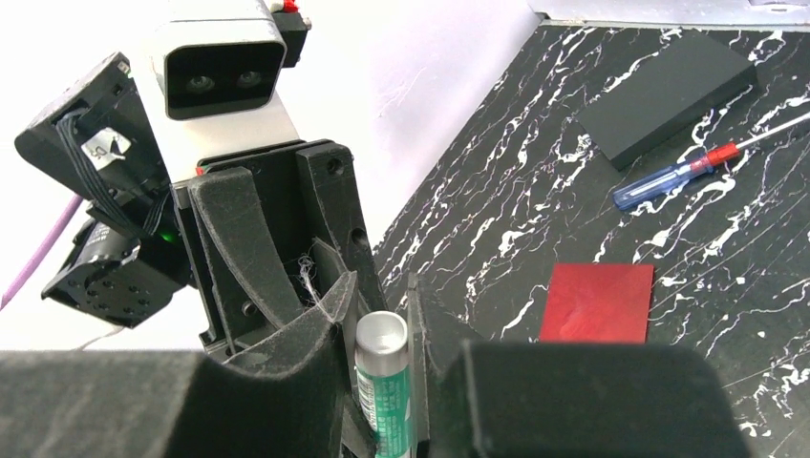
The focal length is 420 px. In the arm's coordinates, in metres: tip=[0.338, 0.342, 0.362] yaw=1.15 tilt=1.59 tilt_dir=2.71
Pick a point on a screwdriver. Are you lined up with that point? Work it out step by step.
Screwdriver: pixel (671, 176)
Where the gripper would land if lowered straight down: (688, 449)
Error right in the image: about 0.094 m, ignoring height (the point only appears left of the landing spot because of the viewpoint)
Error up in the image: about 0.241 m
Image right, in the arm's axes = (cos(yaw), sin(yaw)) = (cos(1.15), sin(1.15)) = (0.408, 0.913)
Image up, in the arm's axes = (-sin(yaw), cos(yaw)) = (-0.913, 0.408)
Move = error right * image right + error up * image up = 0.094 * (0.408, 0.913) + 0.241 * (-0.913, 0.408) = (-0.182, 0.184) m
New position = tip + move = (0.338, 0.342) + (-0.182, 0.184) = (0.156, 0.526) m
Distance to move = sqrt((-0.182)^2 + 0.184^2) = 0.259 m
Lined up (within 0.02 m)? 0.259 >= 0.02, so no
